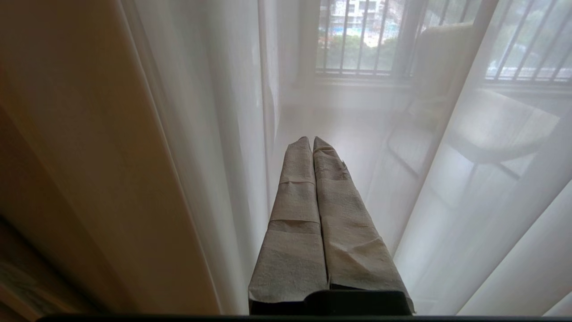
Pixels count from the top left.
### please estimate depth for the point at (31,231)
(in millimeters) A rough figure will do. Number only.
562

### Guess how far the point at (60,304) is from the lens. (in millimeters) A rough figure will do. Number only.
646

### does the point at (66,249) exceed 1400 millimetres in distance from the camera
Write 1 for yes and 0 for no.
0

